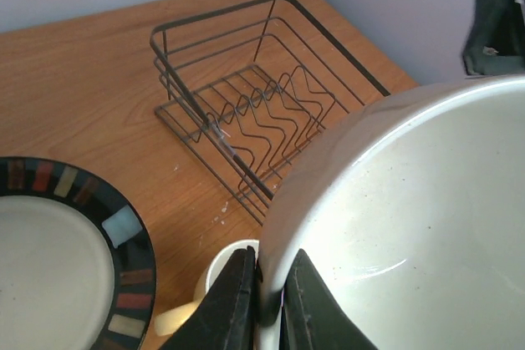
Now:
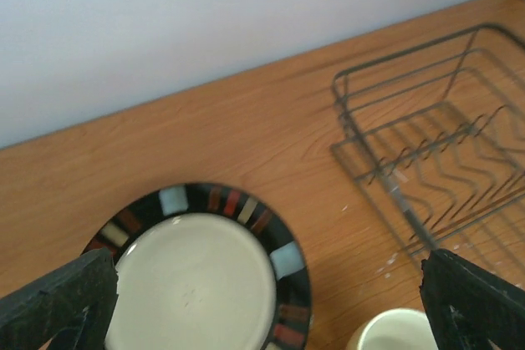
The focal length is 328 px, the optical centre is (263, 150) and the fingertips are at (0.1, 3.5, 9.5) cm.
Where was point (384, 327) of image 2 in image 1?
[226, 258]
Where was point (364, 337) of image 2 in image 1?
[210, 274]
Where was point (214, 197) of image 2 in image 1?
[15, 174]
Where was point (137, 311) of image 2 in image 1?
out of view
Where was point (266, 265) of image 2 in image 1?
[97, 236]
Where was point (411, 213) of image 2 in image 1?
[238, 157]
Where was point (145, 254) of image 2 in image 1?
out of view
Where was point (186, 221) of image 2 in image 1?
out of view
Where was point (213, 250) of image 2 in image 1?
[24, 236]
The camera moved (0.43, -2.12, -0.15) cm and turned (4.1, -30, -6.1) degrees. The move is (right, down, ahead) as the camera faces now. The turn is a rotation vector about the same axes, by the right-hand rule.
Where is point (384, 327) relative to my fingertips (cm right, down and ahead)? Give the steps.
Same point in image 1: (226, 258)
Lens distortion: too large to triangulate
Depth by eye ~ 28.1 cm
Right of the camera ~ 10.5 cm
Down from the camera ~ 15.4 cm
From the fingertips = (right, down, depth) - fingertips = (10.5, 15.4, 28.1) - (0.1, 3.5, 9.5) = (10.4, 11.9, 18.6) cm
Would the fingertips close on that exact spot? no
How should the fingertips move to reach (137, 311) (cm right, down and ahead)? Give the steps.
Same point in image 1: out of view, so can't triangulate
Depth by eye ~ 29.8 cm
Right of the camera ~ -11.6 cm
Down from the camera ~ 14.9 cm
From the fingertips = (right, down, depth) - fingertips = (-11.6, 14.9, 29.8) - (0.1, 3.5, 9.5) = (-11.7, 11.4, 20.3) cm
Would the fingertips close on that exact spot? no
